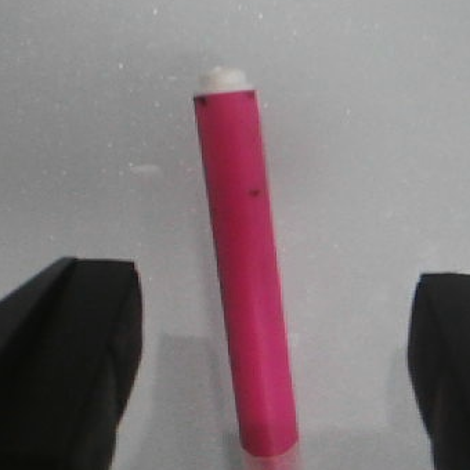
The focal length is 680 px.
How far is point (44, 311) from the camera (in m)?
0.095
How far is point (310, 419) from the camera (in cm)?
18.2
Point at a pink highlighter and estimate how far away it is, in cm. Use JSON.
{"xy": [227, 114], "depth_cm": 15.9}
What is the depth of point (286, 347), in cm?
17.2
